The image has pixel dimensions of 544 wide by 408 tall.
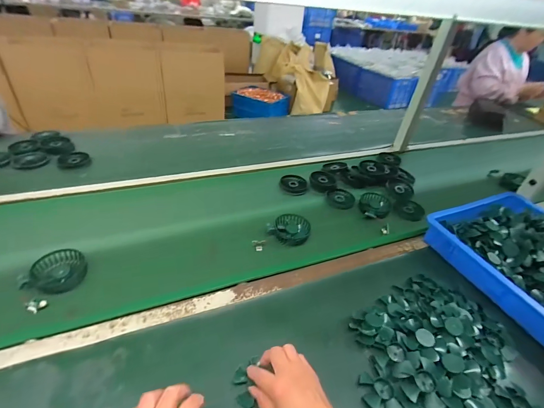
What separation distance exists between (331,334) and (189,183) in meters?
0.58

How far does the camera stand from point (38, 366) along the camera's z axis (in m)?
0.43

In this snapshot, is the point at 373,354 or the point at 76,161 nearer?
the point at 373,354

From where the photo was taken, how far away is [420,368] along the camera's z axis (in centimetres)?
47.1

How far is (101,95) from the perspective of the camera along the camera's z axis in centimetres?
236.3

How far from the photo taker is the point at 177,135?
3.651 ft

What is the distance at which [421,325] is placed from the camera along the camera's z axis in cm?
53.1

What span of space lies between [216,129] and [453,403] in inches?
42.05

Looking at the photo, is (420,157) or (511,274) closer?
(511,274)

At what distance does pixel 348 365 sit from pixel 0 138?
4.110 feet

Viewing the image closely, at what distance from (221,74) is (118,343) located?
2.50m

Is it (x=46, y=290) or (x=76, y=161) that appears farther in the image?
(x=76, y=161)

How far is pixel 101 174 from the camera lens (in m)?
0.87

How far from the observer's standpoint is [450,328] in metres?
0.52

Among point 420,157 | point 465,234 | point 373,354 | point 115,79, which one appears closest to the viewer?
point 373,354

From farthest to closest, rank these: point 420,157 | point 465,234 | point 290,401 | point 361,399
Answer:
point 420,157 > point 465,234 > point 361,399 > point 290,401

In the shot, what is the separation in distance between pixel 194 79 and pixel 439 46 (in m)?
2.08

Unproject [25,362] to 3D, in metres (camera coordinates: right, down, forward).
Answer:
(-0.359, 0.232, 0.429)

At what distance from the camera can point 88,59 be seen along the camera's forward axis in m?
2.23

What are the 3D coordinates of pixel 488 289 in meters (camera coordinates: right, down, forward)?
(0.453, 0.179, 0.615)

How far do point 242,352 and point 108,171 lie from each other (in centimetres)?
68.3

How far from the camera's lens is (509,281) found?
574 mm

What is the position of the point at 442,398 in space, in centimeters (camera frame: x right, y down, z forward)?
(25.8, 29.4, 44.5)
